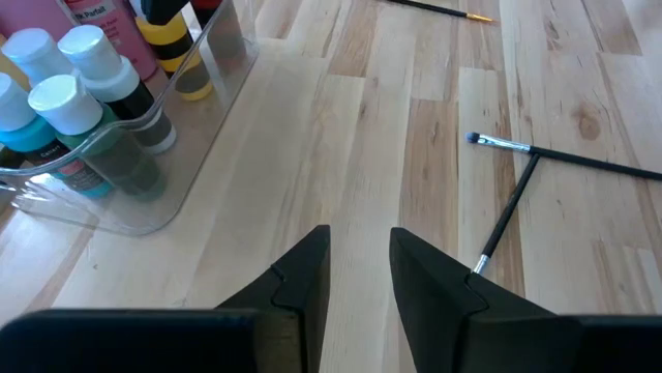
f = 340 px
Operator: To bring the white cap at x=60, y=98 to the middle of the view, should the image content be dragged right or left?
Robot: right
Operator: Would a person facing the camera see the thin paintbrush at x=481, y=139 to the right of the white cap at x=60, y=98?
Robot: no
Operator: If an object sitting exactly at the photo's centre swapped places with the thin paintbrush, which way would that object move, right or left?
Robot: right
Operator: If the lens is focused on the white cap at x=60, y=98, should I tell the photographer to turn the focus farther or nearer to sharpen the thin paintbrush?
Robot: farther
